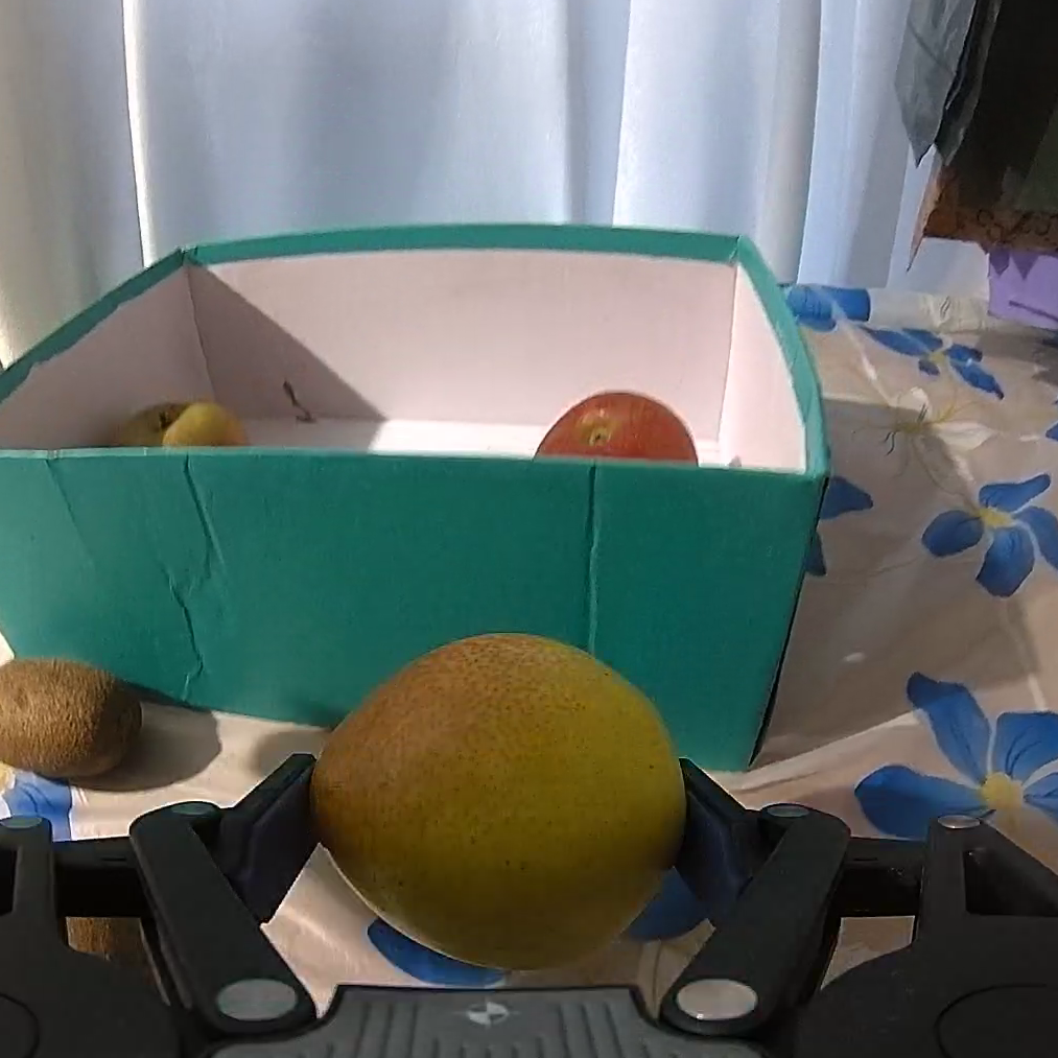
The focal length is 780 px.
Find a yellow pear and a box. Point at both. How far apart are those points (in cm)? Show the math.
Yellow pear: at (498, 798), depth: about 10.0 cm
Box: at (394, 374), depth: about 38.5 cm
Offset in the image plane: about 14.4 cm
Depth offset = 38.5 - 10.0 = 28.5 cm
Straight-line distance = sqrt(offset in the image plane^2 + depth offset^2) = sqrt(14.4^2 + 28.5^2) = 31.9 cm
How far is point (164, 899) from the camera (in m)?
0.070
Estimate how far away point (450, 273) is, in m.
0.343
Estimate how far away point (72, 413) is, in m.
0.294
